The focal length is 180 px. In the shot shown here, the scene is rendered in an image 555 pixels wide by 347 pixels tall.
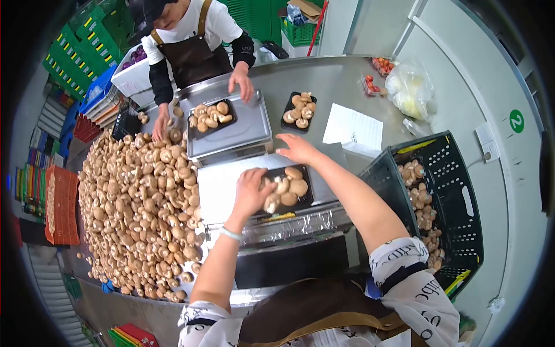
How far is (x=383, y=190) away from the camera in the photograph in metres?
0.488

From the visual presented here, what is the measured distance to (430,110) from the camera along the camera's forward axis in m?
0.549

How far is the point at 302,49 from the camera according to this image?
1.037 metres

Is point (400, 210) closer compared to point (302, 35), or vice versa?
point (400, 210)

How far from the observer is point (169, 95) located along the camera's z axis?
621 mm

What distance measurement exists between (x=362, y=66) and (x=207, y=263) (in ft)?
3.543

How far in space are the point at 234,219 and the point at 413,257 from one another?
0.367m

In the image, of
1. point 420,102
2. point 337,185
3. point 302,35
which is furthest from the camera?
point 302,35

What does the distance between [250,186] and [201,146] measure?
0.945ft

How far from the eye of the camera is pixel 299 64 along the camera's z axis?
2.601 ft

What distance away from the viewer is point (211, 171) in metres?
0.508

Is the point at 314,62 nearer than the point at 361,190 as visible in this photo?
No

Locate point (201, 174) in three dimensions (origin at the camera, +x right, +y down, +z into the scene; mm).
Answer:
(-245, 5, 505)

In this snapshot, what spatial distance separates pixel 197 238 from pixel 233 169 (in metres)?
0.317

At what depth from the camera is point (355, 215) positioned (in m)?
0.348

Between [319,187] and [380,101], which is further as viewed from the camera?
[380,101]

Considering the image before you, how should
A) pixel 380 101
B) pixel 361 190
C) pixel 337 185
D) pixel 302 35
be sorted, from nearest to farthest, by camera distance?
pixel 361 190
pixel 337 185
pixel 380 101
pixel 302 35

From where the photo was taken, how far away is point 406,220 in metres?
0.381

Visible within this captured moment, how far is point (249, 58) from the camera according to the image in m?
0.596

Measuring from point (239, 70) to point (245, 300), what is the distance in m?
0.831

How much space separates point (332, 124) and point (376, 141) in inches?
8.19

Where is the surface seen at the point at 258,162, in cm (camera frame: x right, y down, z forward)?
(-7.0, -2.9, 52.1)

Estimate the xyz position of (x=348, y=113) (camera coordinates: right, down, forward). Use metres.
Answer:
(0.295, -0.264, 0.725)
